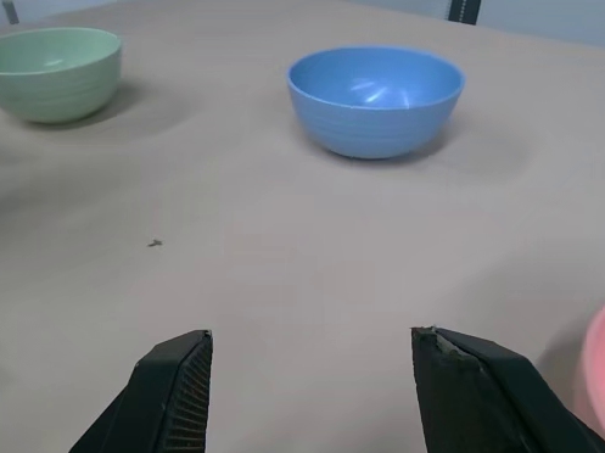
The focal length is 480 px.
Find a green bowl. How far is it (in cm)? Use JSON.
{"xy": [57, 91], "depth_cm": 38.7}
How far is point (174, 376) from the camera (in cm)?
7.3
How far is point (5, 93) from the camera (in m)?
0.385
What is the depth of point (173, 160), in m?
0.377
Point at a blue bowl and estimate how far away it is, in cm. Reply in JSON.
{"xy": [336, 90], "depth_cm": 39.6}
